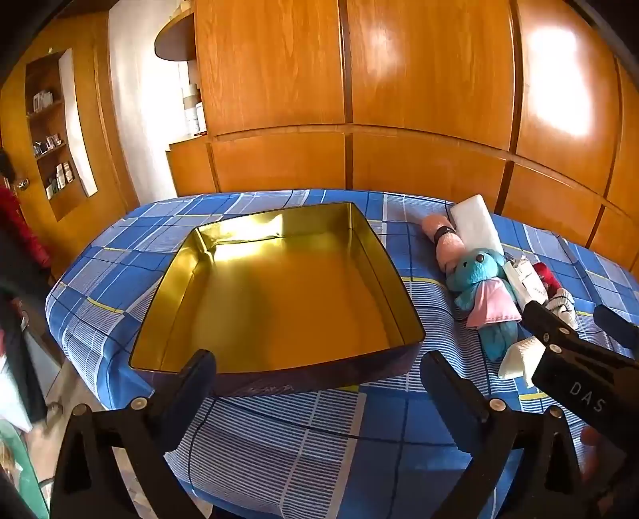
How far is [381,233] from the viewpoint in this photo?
0.386m

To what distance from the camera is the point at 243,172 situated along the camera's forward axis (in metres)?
0.584

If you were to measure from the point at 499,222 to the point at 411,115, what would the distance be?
28.3 cm

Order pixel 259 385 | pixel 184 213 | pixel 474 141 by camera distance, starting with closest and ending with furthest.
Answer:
pixel 259 385 < pixel 474 141 < pixel 184 213

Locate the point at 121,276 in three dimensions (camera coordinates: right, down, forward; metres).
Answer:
(-0.370, -0.004, 0.355)

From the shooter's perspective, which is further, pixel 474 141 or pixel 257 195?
pixel 257 195

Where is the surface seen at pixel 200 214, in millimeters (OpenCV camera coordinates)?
(-274, -150, 515)

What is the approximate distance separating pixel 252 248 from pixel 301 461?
0.313 meters

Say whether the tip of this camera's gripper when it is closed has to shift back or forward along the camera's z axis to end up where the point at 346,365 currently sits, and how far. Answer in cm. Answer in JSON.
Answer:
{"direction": "forward", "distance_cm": 4.3}

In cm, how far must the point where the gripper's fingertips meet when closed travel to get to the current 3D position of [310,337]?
12.3

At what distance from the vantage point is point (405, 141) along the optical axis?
0.434 m

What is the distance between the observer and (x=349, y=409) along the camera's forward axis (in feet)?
0.610

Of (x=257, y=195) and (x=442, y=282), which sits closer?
(x=442, y=282)

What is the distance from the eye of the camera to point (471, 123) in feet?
1.165

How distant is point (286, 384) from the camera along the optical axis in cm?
18.3

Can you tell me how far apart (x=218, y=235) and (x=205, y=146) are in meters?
0.364

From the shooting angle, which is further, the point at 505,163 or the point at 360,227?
the point at 505,163

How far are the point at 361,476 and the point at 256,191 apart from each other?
63.8cm

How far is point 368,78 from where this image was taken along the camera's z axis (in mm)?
363

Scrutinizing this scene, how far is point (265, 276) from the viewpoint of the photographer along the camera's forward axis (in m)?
0.328

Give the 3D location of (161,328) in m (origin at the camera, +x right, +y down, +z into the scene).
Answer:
(-0.180, 0.057, 0.239)

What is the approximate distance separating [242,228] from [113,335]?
0.263m

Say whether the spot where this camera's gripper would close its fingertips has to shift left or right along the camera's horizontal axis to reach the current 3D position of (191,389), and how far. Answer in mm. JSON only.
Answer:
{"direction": "left", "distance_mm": 46}

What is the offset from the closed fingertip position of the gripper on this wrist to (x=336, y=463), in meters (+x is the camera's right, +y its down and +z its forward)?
(0.014, 0.107, 0.018)

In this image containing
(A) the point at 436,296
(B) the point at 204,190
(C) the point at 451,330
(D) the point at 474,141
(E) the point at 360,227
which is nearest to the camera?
(C) the point at 451,330

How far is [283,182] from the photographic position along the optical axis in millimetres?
576

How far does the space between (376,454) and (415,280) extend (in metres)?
0.212
